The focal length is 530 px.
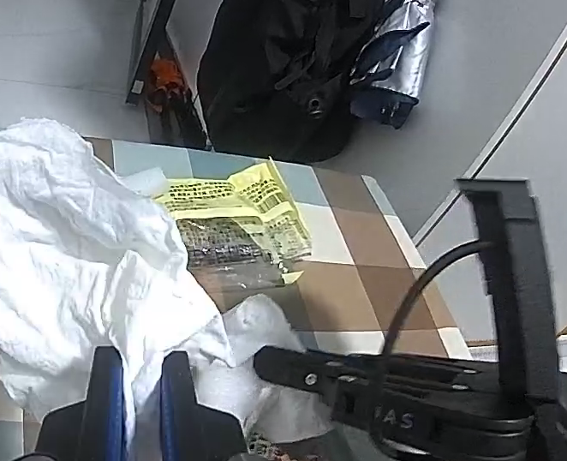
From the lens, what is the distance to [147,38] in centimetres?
107.3

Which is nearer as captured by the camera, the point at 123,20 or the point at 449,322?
the point at 449,322

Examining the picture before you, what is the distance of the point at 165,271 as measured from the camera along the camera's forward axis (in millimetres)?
141

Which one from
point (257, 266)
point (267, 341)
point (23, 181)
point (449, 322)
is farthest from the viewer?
point (449, 322)

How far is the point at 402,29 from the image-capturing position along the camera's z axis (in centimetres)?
53.4

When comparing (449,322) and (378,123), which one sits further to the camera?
(378,123)

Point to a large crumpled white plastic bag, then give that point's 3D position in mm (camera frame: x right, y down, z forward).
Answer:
[70,254], at (-56, 7, 132)

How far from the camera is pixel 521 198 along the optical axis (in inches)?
7.48

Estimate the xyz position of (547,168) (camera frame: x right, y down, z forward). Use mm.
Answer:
(342, -76, 606)

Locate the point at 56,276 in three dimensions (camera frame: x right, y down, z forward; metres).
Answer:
(-0.059, 0.012, 0.128)

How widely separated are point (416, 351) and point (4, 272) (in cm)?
33.4

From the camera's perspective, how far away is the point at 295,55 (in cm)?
59.9

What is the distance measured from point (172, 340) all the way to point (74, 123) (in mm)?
1057

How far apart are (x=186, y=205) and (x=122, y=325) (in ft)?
0.780

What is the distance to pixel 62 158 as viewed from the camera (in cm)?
13.4

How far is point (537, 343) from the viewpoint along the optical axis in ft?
0.592

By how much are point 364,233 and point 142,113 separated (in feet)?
2.912

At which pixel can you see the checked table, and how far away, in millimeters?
(378,254), 453 millimeters

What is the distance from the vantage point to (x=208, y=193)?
1.241 ft
